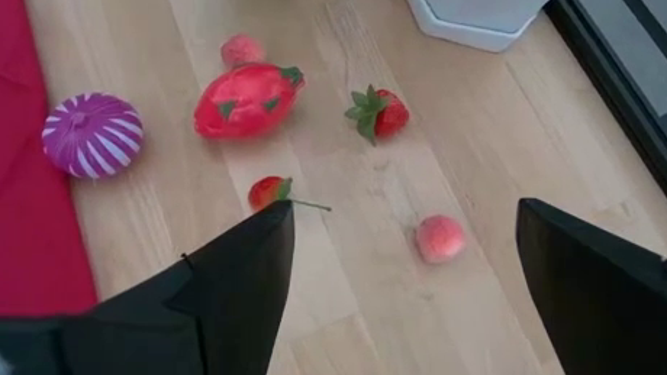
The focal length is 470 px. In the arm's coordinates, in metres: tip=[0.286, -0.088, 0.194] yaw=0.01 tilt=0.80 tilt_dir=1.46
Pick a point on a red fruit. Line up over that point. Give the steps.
Red fruit: pixel (248, 99)
Where the gripper would land: (337, 304)
Offset right in the image ≈ -0.062 m
Offset up in the image ≈ 0.118 m
Image right, in the arm's axes = (cos(yaw), sin(yaw)) = (cos(0.01), sin(0.01)) = (1.000, 0.010)
Image up, in the arm's axes = (-sin(yaw), cos(yaw)) = (-0.010, 1.000)
Move = offset right × image right + offset up × image up = -0.062 × (1.000, 0.010) + 0.118 × (-0.010, 1.000) = (-0.063, 0.117) m
Target = tip + move = (0.286, -0.088) + (-0.063, 0.117) = (0.223, 0.029) m
Distance to move = √((-0.063)² + 0.117²) = 0.133 m
Lined up before moving (within 0.02 m)? 0.133 ≥ 0.02, so no
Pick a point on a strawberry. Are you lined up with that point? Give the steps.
Strawberry: pixel (377, 112)
Where the gripper would land: (337, 304)
Offset right in the image ≈ 0.023 m
Offset up in the image ≈ 0.124 m
Image right, in the arm's axes = (cos(yaw), sin(yaw)) = (cos(0.01), sin(0.01)) = (1.000, 0.010)
Image up, in the arm's axes = (-sin(yaw), cos(yaw)) = (-0.010, 1.000)
Move = offset right × image right + offset up × image up = 0.023 × (1.000, 0.010) + 0.124 × (-0.010, 1.000) = (0.022, 0.124) m
Target = tip + move = (0.286, -0.088) + (0.022, 0.124) = (0.308, 0.036) m
Distance to move = √(0.022² + 0.124²) = 0.126 m
Lined up (within 0.02 m)? 0.126 ≥ 0.02, so no
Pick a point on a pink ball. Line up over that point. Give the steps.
Pink ball: pixel (438, 236)
Where the gripper would land: (337, 304)
Offset right in the image ≈ 0.063 m
Offset up in the image ≈ 0.040 m
Image right, in the arm's axes = (cos(yaw), sin(yaw)) = (cos(0.01), sin(0.01)) = (1.000, 0.010)
Image up, in the arm's axes = (-sin(yaw), cos(yaw)) = (-0.010, 1.000)
Move = offset right × image right + offset up × image up = 0.063 × (1.000, 0.010) + 0.040 × (-0.010, 1.000) = (0.063, 0.041) m
Target = tip + move = (0.286, -0.088) + (0.063, 0.041) = (0.349, -0.047) m
Distance to move = √(0.063² + 0.041²) = 0.075 m
Lined up before moving (within 0.02 m)? 0.075 ≥ 0.02, so no
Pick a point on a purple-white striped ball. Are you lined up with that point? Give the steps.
Purple-white striped ball: pixel (93, 129)
Where the gripper would land: (337, 304)
Offset right in the image ≈ -0.149 m
Offset up in the image ≈ 0.092 m
Image right, in the arm's axes = (cos(yaw), sin(yaw)) = (cos(0.01), sin(0.01)) = (1.000, 0.010)
Image up, in the arm's axes = (-sin(yaw), cos(yaw)) = (-0.010, 1.000)
Move = offset right × image right + offset up × image up = -0.149 × (1.000, 0.010) + 0.092 × (-0.010, 1.000) = (-0.150, 0.091) m
Target = tip + move = (0.286, -0.088) + (-0.150, 0.091) = (0.136, 0.003) m
Distance to move = √((-0.150)² + 0.091²) = 0.175 m
Lined up (within 0.02 m)? 0.175 ≥ 0.02, so no
